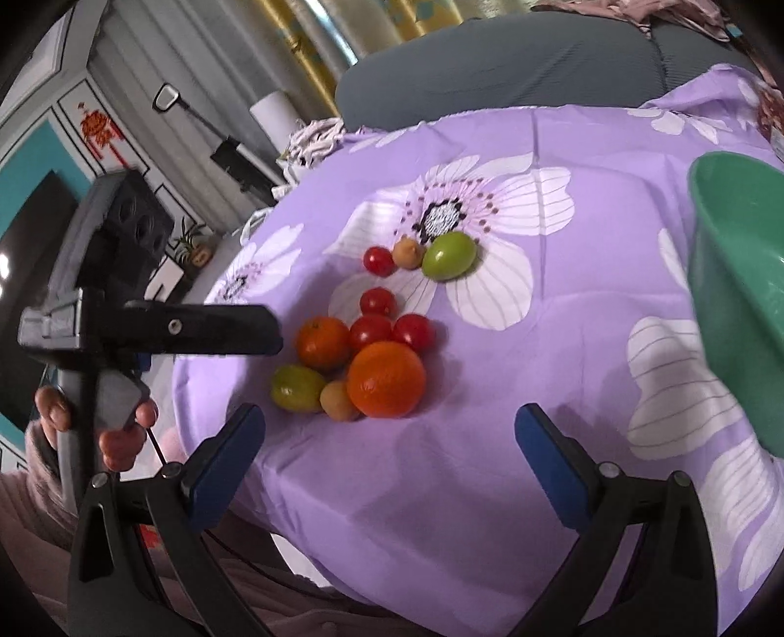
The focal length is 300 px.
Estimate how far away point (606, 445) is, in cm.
10.1
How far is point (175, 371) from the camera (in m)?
0.33
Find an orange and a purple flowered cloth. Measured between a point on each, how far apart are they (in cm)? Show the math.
Orange: pixel (387, 377), depth ~ 15.1 cm
Purple flowered cloth: pixel (426, 516), depth ~ 11.0 cm
Difference in the image plane ~ 5.8 cm
Depth difference = 15.1 - 11.0 = 4.1 cm
Total distance = sqrt(difference in the image plane**2 + depth difference**2) = sqrt(5.8**2 + 4.1**2) = 7.1 cm
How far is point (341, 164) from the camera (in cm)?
53.5
